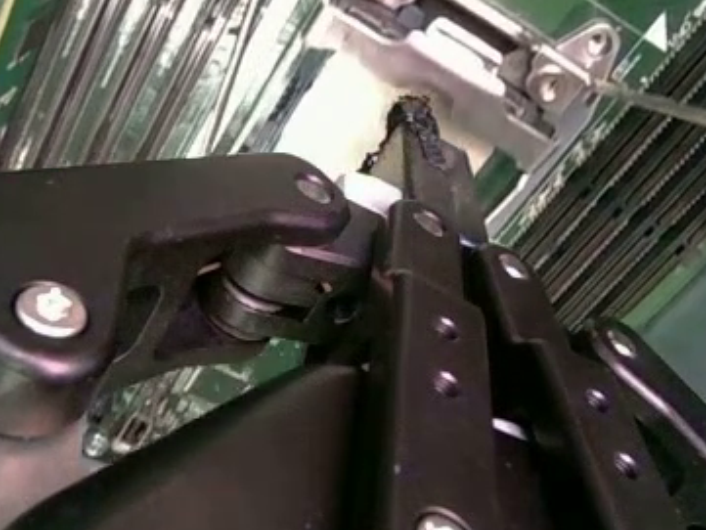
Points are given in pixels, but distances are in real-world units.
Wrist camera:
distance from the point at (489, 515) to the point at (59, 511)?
About 37 millimeters, straight-line.

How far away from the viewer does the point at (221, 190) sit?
106 millimeters, roughly.

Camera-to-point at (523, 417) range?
Around 100 millimeters.

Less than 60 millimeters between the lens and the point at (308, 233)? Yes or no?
no

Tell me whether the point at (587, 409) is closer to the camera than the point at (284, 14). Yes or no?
yes

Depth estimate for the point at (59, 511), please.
Roughly 62 millimeters.

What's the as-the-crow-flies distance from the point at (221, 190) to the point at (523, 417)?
Straight line: 50 millimeters.

